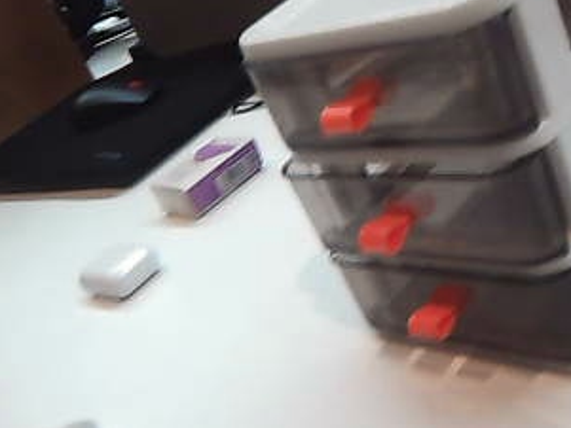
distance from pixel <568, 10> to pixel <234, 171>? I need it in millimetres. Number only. 395
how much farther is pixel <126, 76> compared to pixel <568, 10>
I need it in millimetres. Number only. 805
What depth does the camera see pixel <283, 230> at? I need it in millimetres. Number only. 589
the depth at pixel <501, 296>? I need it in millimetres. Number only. 342
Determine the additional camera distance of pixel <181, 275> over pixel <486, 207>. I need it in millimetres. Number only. 275
